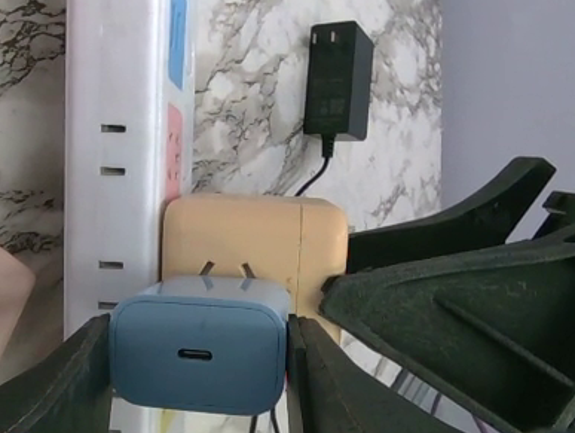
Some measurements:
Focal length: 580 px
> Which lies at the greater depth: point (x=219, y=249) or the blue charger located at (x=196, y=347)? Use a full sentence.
Of point (x=219, y=249) and the blue charger located at (x=196, y=347), the more remote from the camera is point (x=219, y=249).
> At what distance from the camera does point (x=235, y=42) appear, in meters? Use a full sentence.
Along the camera's viewing axis, point (x=235, y=42) is 0.325 meters out.
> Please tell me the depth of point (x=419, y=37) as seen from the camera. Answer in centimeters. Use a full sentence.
Relative to the camera, point (x=419, y=37) sits at a depth of 63.8 centimeters.
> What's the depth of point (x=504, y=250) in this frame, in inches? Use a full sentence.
Along the camera's viewing axis, point (x=504, y=250) is 7.4 inches out.
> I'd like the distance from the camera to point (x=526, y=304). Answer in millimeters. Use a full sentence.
The camera is separated from point (x=526, y=304) by 188 millimeters.
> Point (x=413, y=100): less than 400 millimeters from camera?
No.
